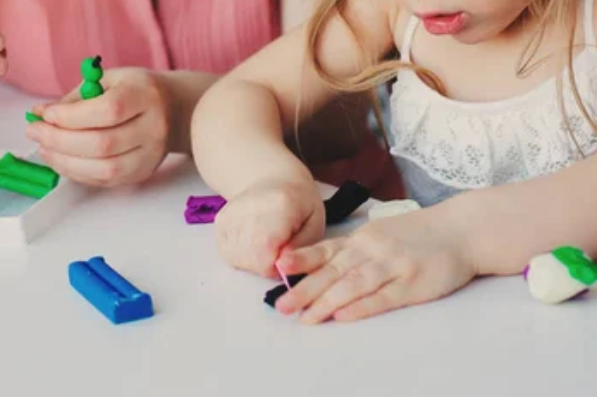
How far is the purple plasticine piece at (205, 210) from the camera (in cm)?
93.6
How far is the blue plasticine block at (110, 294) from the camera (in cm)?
78.2
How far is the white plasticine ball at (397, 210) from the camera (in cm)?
86.6
